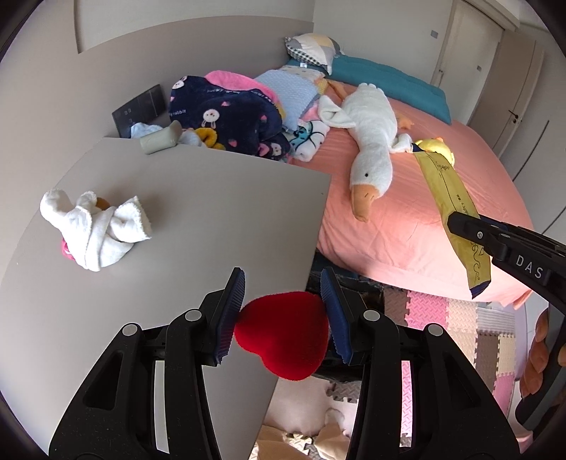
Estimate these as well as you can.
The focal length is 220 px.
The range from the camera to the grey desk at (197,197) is 24.4 cm.
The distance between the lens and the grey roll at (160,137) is 28.0 cm.
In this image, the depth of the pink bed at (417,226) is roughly 66.2 cm.
